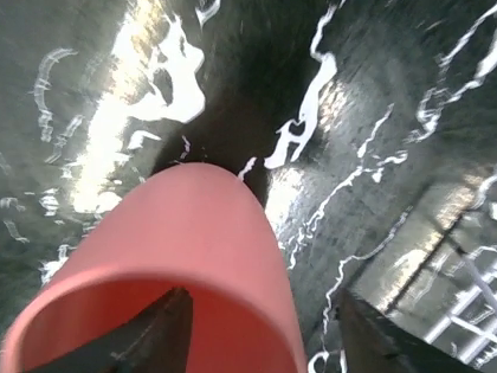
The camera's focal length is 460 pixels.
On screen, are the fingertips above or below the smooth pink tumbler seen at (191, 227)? below
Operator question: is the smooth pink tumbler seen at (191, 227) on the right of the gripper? no
